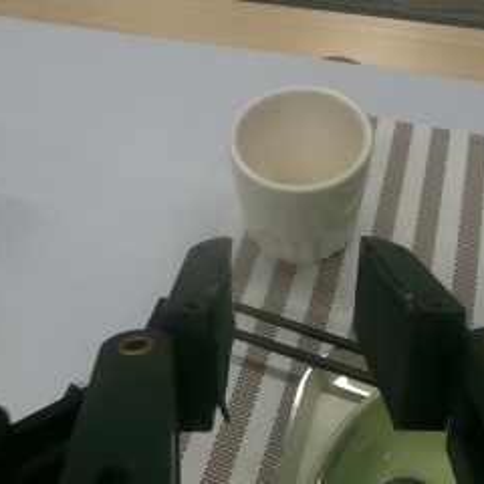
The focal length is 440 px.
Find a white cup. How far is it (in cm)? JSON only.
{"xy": [301, 130], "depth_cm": 22.3}
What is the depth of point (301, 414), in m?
0.198
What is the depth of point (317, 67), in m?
0.314
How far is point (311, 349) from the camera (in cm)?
21.3
